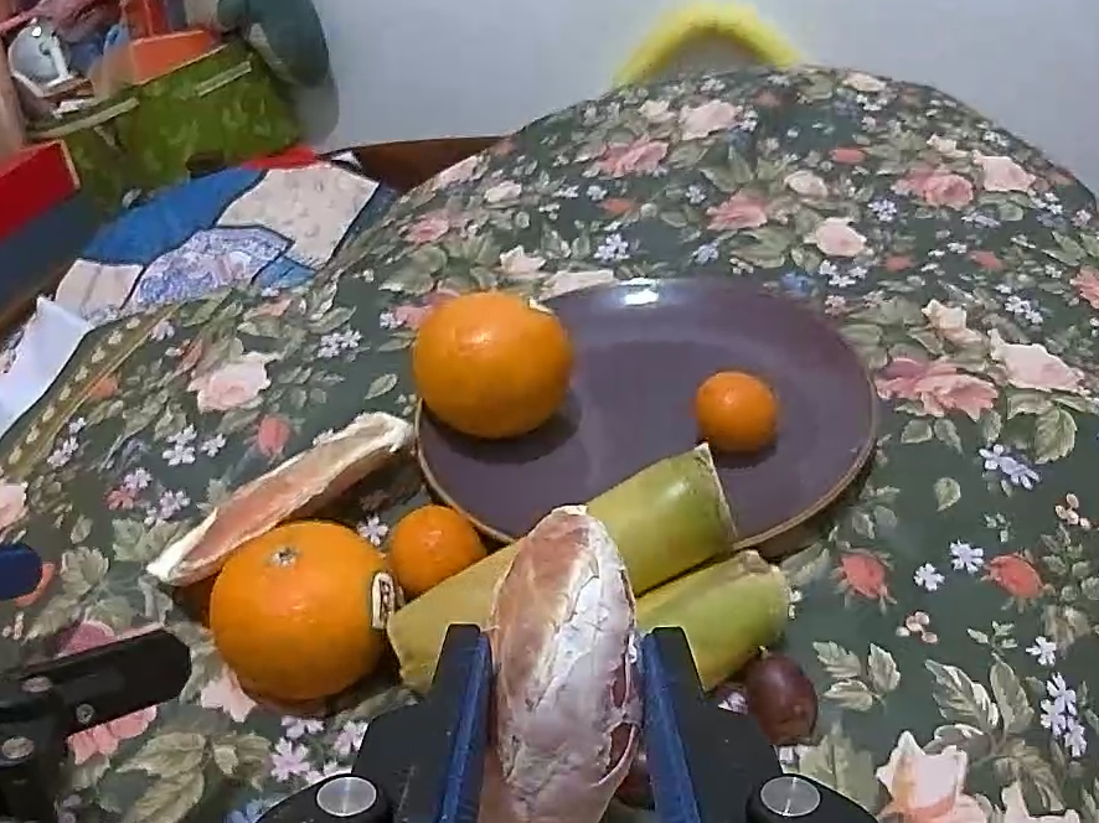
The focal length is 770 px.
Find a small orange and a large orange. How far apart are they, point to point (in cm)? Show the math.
Small orange: pixel (734, 402), depth ≈ 29.3 cm
Large orange: pixel (493, 357), depth ≈ 29.9 cm
Gap across the image ≈ 9.6 cm
Depth gap = 29.9 - 29.3 = 0.6 cm
Distance = √(gap across the image² + depth gap²) = √(9.6² + 0.6²) = 9.6 cm
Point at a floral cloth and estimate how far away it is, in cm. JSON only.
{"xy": [1051, 620], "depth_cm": 22.9}
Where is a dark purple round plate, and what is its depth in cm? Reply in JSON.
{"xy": [644, 340], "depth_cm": 37.5}
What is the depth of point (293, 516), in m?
0.280
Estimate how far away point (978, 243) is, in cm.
44.3
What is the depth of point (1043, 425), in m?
0.299
